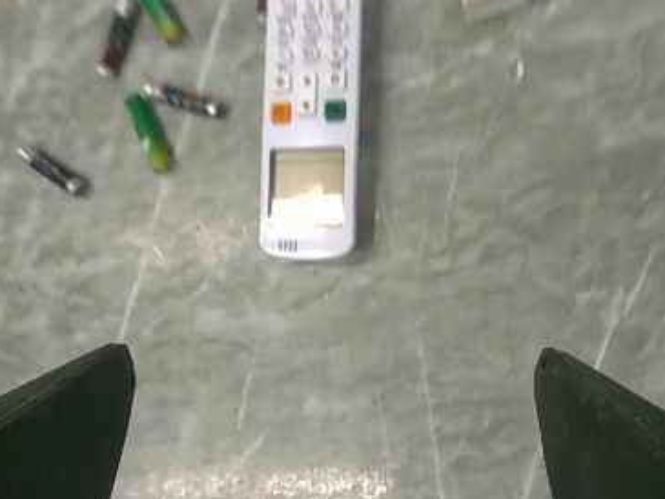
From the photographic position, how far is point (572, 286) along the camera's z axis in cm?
31.4

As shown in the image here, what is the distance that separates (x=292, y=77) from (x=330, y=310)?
0.111 metres

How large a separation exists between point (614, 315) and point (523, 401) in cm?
5.5

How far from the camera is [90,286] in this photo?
1.267ft

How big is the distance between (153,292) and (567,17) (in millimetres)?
242

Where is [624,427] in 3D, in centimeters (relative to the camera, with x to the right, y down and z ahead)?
(4.0, 2.4, 9.6)

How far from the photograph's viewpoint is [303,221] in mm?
332

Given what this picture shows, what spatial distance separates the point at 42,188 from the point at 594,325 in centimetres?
29.6

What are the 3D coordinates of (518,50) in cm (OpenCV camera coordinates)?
(8.5, -9.1, 32.8)

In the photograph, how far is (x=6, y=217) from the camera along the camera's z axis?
40.5 cm

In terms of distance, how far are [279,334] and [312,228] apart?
2.30 inches

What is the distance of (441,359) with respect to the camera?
12.94 inches

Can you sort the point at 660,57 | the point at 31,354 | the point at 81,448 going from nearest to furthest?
the point at 81,448 < the point at 660,57 < the point at 31,354

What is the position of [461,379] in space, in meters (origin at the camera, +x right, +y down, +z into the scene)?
(0.059, 0.060, 0.325)

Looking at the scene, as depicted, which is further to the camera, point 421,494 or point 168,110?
point 168,110

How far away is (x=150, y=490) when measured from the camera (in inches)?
14.46

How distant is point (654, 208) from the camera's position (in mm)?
306

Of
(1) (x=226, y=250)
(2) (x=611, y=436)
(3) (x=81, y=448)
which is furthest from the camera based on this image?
(1) (x=226, y=250)

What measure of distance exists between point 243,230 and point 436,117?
110mm

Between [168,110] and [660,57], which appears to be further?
[168,110]

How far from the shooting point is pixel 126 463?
0.372 m

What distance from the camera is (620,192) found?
0.311 m

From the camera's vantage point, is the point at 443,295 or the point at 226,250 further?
the point at 226,250
